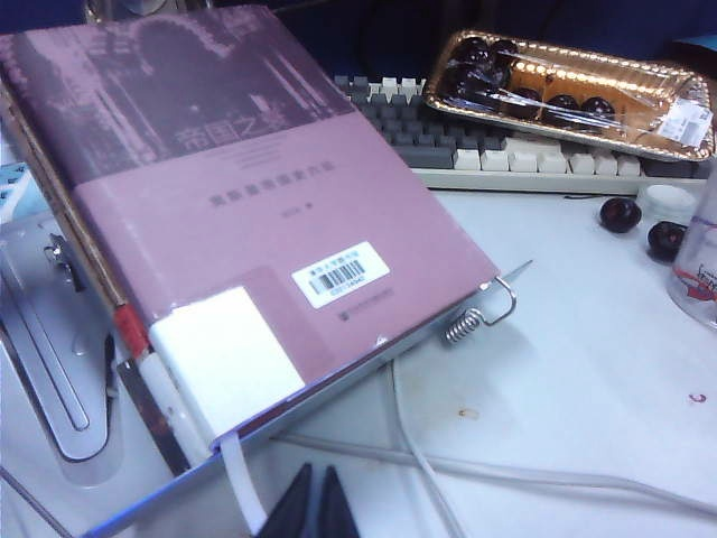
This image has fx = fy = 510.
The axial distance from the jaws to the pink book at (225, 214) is 13.0 cm.
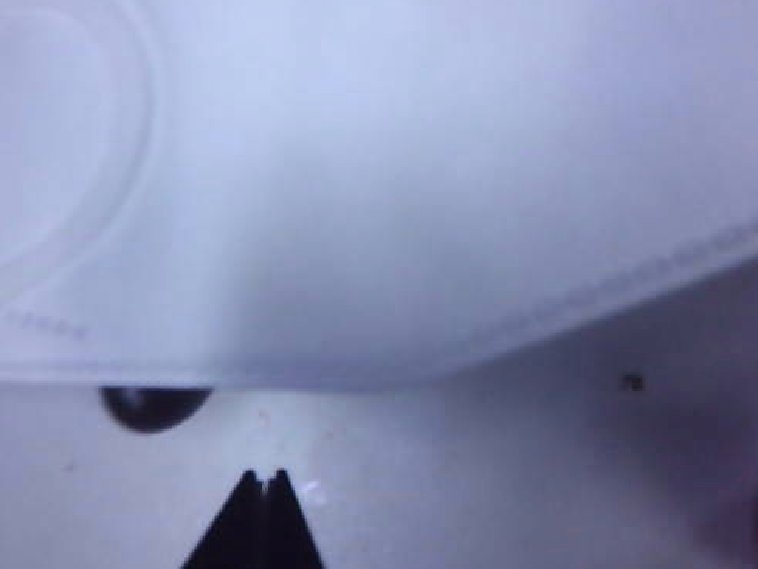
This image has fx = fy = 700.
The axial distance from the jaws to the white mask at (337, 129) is 4.4 cm.
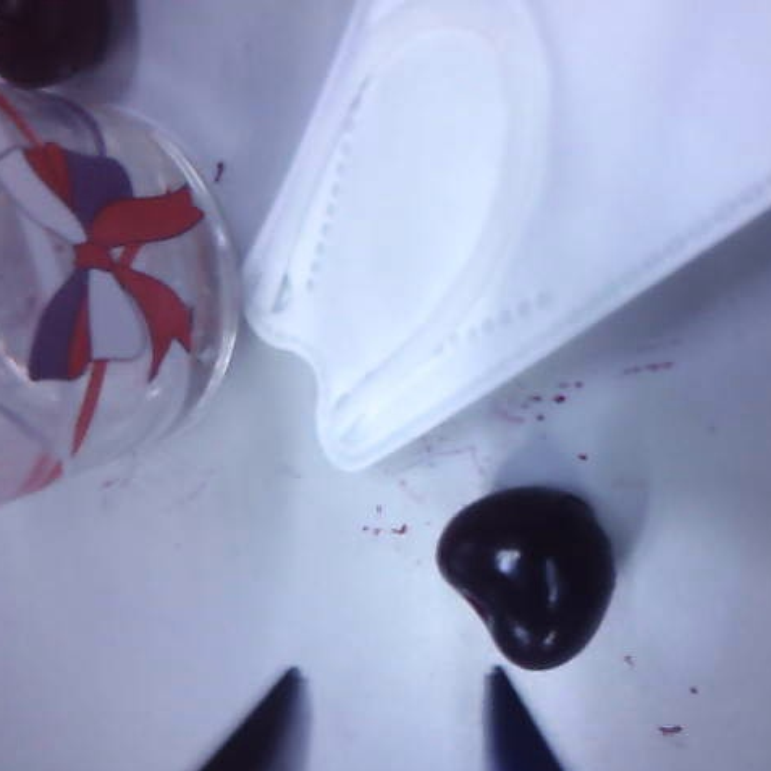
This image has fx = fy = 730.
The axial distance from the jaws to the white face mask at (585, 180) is 3.8 cm.
